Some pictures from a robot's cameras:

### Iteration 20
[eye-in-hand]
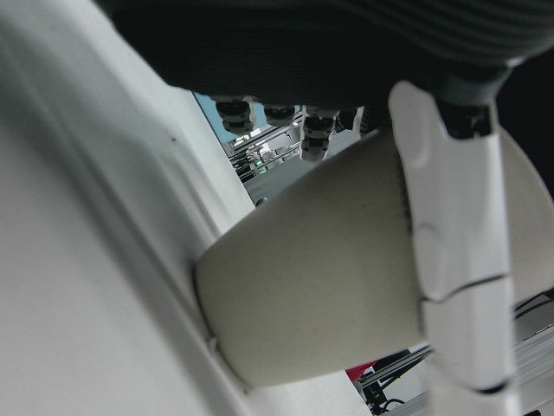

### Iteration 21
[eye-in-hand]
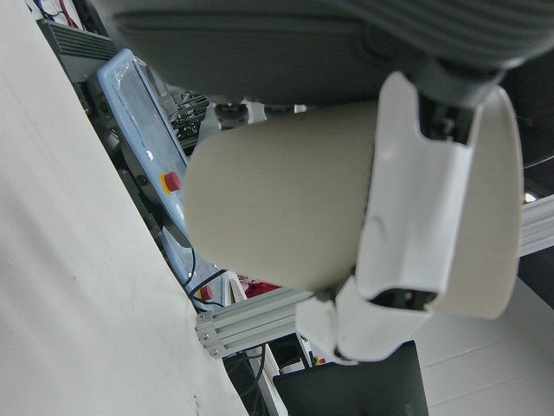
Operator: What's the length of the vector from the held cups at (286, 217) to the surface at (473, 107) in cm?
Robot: 5.2 centimeters.
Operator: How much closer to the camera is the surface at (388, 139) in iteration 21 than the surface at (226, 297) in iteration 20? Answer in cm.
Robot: 4.7 centimeters.
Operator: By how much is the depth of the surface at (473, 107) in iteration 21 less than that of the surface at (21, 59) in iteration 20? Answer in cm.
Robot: 2.9 centimeters.
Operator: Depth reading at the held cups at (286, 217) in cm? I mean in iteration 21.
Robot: 10.6 centimeters.
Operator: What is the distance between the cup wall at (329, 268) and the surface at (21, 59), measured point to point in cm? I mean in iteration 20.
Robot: 9.5 centimeters.
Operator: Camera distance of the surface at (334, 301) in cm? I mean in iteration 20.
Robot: 10.9 centimeters.
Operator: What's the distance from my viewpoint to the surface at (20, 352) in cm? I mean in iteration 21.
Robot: 24.8 centimeters.
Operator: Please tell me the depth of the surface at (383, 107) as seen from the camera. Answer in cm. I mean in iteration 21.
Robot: 7.8 centimeters.
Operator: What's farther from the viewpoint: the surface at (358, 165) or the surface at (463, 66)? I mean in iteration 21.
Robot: The surface at (358, 165).
